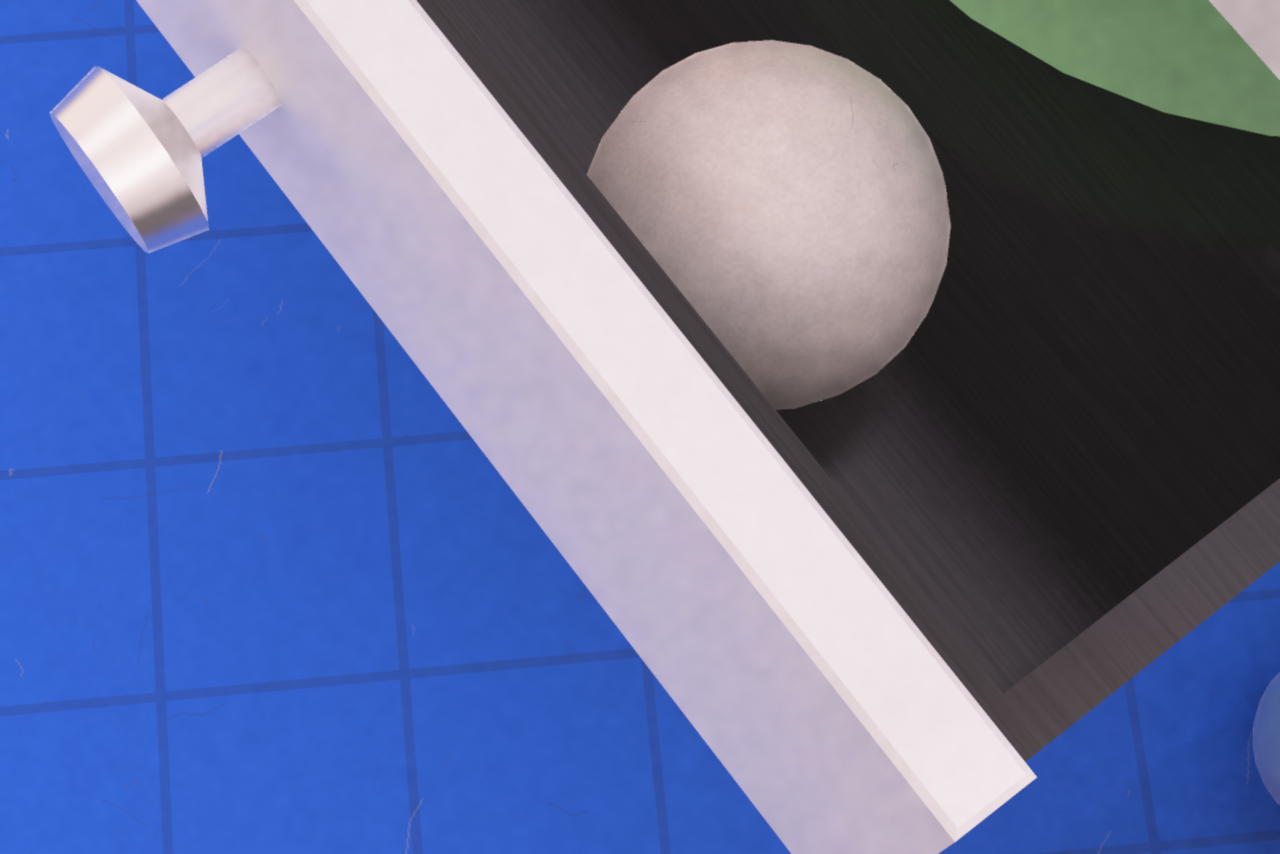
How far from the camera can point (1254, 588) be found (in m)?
0.524

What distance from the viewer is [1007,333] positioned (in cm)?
39.7

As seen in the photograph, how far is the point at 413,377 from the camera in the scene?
53.0cm

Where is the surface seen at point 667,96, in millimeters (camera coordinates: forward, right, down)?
(355, 4, -49)

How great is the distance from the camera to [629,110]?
0.361 metres

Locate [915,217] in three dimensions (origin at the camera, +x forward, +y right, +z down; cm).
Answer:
(35.2, 4.0, -3.1)

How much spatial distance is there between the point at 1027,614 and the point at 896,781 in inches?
4.52

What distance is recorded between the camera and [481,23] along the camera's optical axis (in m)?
0.409

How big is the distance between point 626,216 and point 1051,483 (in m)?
0.089

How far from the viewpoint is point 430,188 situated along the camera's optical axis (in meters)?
0.293

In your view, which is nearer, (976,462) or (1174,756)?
(976,462)

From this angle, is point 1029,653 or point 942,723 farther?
point 1029,653

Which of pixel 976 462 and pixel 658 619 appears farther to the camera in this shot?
pixel 976 462

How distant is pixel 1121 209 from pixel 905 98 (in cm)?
4.1

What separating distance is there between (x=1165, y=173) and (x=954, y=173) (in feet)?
0.118

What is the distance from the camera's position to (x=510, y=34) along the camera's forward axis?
1.342 feet

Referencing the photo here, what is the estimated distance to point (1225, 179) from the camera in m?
0.407
